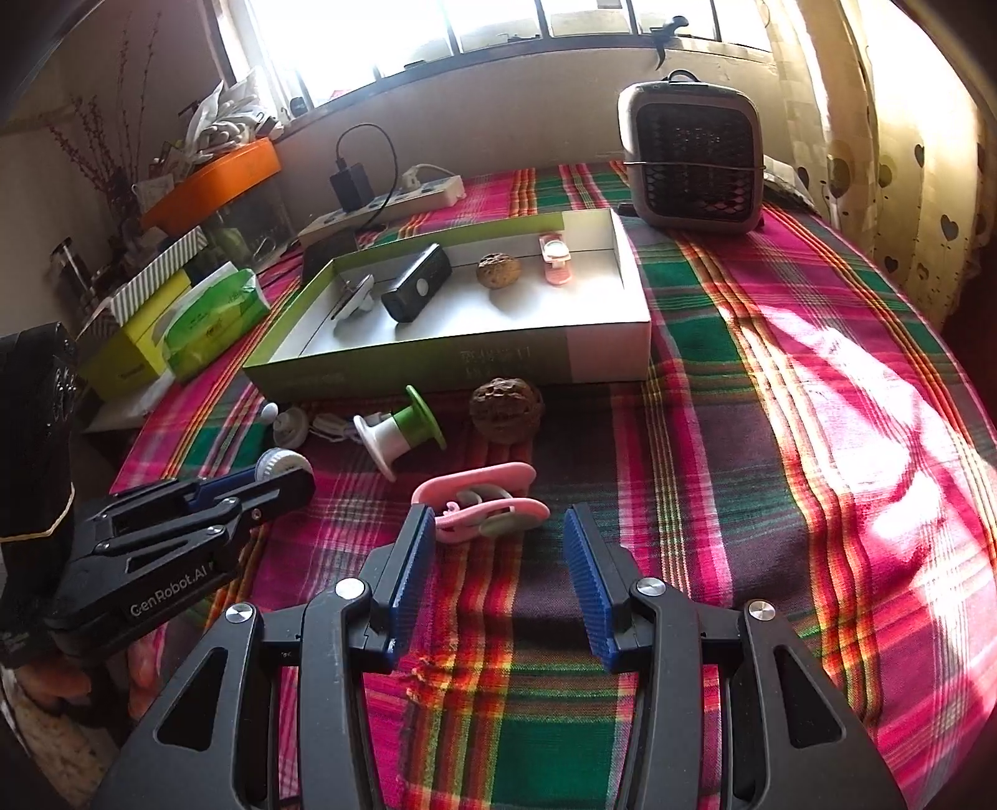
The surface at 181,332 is 4.5 centimeters above the table.
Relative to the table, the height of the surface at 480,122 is 8.8 centimeters.
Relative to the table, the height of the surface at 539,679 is 0.0 centimeters.
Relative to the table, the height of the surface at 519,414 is 1.9 centimeters.
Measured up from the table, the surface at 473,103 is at 12.5 centimeters.
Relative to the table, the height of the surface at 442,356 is 2.6 centimeters.
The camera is 13.4 centimeters above the table.
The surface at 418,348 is 3.2 centimeters above the table.
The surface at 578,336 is 3.0 centimeters above the table.
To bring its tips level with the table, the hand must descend 1.5 centimeters.
